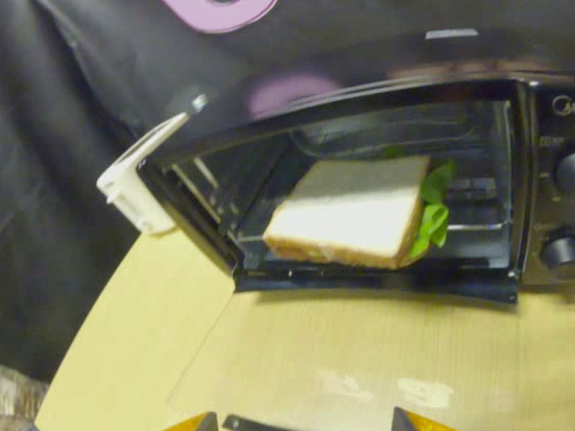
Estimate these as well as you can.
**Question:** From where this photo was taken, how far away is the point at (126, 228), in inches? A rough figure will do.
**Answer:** 32 in

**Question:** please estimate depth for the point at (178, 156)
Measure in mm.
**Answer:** 251 mm

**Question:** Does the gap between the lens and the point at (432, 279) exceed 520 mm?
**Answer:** no

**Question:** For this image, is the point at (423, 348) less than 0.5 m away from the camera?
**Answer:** yes

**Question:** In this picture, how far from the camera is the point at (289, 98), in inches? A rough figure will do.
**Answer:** 8 in

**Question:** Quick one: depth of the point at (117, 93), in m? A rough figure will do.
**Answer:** 0.78 m

